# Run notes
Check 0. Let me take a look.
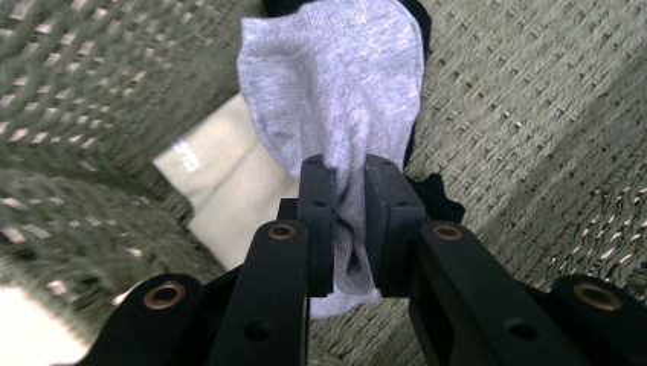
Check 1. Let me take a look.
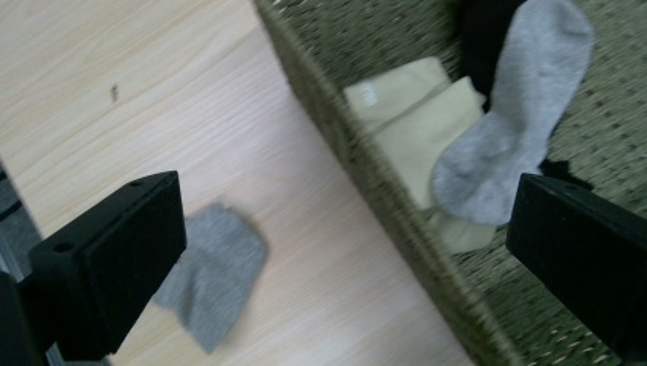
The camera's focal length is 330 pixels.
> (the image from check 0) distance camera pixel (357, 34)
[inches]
5.1 in
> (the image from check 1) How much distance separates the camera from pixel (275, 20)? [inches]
5.8 in
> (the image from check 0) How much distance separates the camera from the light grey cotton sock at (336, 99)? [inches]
4.5 in
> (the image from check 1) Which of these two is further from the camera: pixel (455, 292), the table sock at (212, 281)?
The table sock at (212, 281)
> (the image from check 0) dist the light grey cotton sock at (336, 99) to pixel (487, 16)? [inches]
6.0 in
